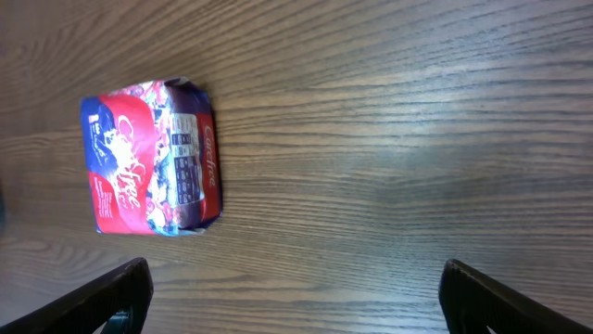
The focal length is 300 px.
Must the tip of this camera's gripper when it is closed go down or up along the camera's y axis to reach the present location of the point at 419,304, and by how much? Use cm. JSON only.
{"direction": "down", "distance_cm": 6.7}

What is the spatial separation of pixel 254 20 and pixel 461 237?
230 mm

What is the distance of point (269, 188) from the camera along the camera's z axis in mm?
264

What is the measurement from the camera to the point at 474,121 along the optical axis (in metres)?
0.191

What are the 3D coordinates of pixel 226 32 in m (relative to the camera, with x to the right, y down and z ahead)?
(-0.060, -0.118, 0.266)

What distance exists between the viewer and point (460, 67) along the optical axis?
192 mm

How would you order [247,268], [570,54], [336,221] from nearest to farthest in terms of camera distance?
[570,54]
[336,221]
[247,268]

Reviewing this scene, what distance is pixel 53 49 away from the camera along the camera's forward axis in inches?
15.15

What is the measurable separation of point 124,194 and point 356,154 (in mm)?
195

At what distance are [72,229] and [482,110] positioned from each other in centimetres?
49.2

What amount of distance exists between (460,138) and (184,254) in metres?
0.279

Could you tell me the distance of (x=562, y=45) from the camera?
16.9cm

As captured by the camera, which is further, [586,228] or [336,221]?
[336,221]

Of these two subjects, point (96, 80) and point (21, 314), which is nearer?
point (96, 80)

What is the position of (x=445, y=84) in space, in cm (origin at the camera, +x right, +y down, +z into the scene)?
(9.9, -5.3, 19.6)

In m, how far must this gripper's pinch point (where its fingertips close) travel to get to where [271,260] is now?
0.184

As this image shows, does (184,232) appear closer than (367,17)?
No

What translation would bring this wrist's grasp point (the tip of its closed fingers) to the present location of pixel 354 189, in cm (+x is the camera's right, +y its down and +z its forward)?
(4.7, -1.6, 13.6)

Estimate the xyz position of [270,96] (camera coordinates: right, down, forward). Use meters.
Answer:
(-0.020, -0.059, 0.254)

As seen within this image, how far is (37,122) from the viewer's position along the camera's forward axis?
419 millimetres

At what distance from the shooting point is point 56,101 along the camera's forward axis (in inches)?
15.47

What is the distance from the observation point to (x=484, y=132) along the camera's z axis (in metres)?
0.190

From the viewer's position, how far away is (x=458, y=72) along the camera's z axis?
19.2 cm

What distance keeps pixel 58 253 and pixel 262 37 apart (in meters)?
0.431

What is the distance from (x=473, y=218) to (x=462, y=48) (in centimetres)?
11.0

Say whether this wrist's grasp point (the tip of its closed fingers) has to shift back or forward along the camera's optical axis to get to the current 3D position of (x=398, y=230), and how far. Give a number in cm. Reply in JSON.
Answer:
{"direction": "forward", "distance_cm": 12.5}

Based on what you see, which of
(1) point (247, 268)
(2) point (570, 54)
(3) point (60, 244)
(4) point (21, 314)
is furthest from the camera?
(4) point (21, 314)
